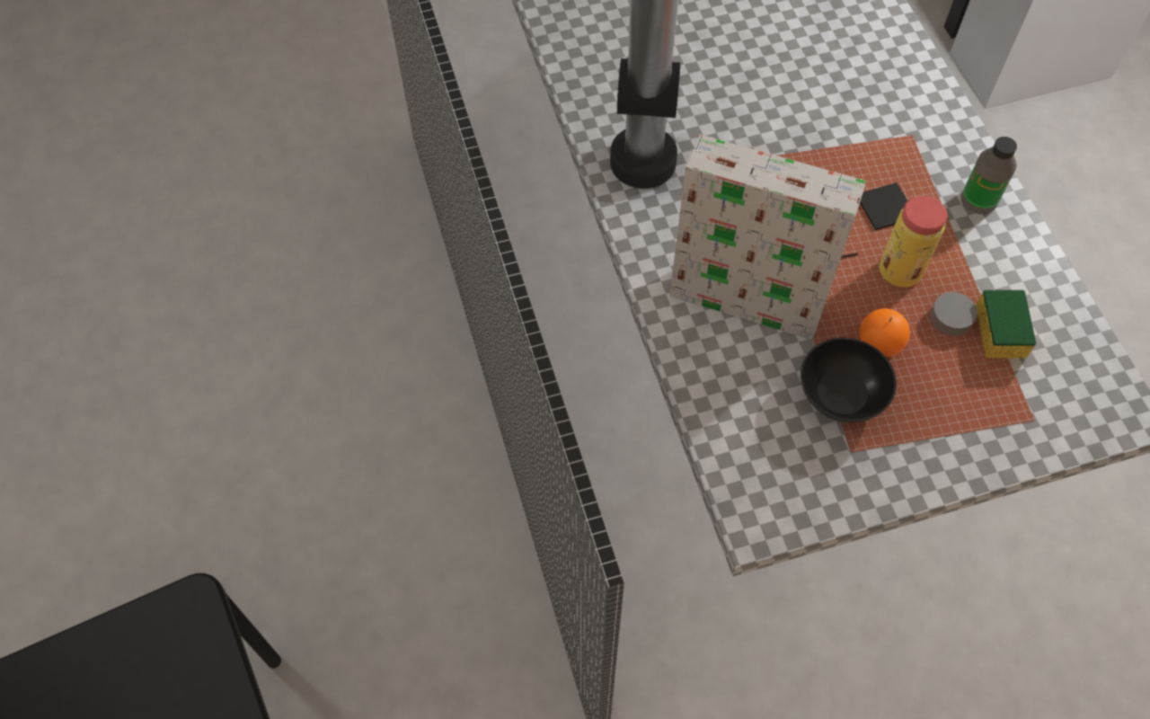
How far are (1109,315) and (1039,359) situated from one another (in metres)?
1.204

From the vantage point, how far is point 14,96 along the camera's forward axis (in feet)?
9.631

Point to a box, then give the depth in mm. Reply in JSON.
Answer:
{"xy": [761, 235], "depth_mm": 1405}

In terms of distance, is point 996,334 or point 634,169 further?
point 634,169

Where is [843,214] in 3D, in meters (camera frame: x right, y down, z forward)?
(0.310, -0.168, 1.318)

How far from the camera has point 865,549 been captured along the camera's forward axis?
7.602 feet

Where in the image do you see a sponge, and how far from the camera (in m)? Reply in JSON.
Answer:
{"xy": [1005, 323], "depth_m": 1.523}

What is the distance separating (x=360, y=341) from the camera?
2567 millimetres

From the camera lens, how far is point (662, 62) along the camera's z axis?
4.791 ft

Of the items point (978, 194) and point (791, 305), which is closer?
point (791, 305)

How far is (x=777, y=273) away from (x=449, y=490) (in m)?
1.131

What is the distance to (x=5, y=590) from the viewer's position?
228.4cm

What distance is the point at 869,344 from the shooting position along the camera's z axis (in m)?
1.506

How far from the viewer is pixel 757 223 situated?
1388mm

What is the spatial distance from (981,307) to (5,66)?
8.512ft

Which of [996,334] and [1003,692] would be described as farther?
[1003,692]

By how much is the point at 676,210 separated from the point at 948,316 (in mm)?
410

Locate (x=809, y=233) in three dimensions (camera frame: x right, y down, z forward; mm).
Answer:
(282, -152, 1368)

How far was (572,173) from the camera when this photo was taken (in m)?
2.802
